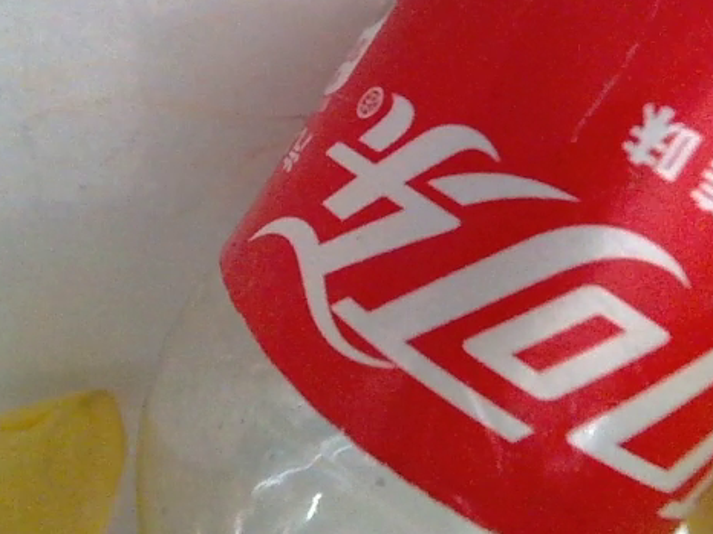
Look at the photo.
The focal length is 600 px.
sideways move to the big red label at pixel (550, 260) = 1.3 centimetres to the right
Wrist-cam up/down from the gripper axis toward the big red label at pixel (550, 260) = up
